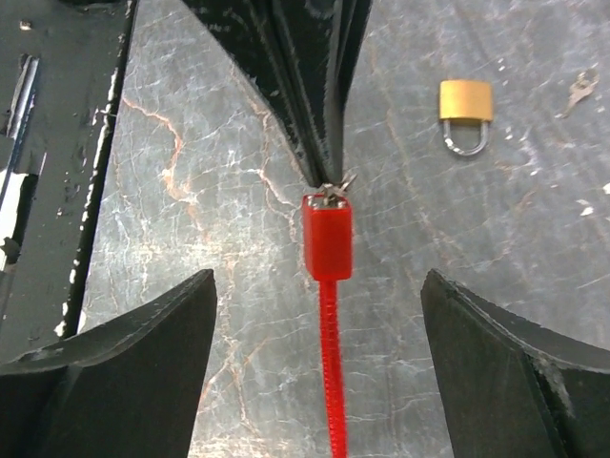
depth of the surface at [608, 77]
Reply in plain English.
From where the picture was taken, the surface at [608, 77] is about 30.0 centimeters away.
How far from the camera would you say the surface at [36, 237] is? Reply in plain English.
The surface at [36, 237] appears at a camera distance of 28.1 centimeters.
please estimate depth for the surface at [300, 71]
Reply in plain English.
Along the camera's viewing axis, the surface at [300, 71] is 12.3 centimeters out.
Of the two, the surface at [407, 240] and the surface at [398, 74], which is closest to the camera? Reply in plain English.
In this photo, of the surface at [407, 240] and the surface at [398, 74], the one closer to the camera is the surface at [407, 240].
